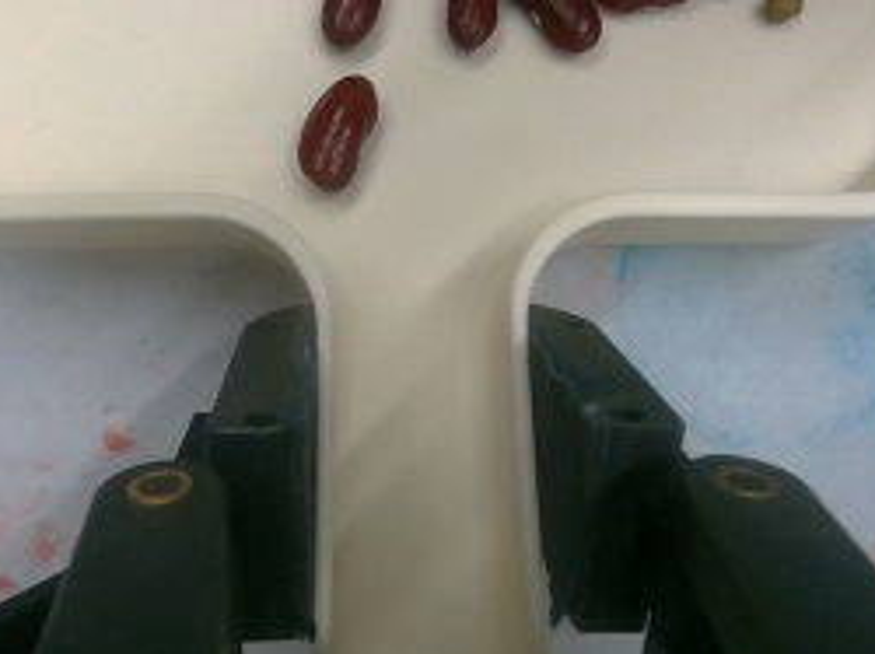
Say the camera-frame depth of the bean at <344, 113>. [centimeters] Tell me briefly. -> Close to 10.0 cm.
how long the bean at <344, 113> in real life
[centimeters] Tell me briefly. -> 1.5 cm, roughly.
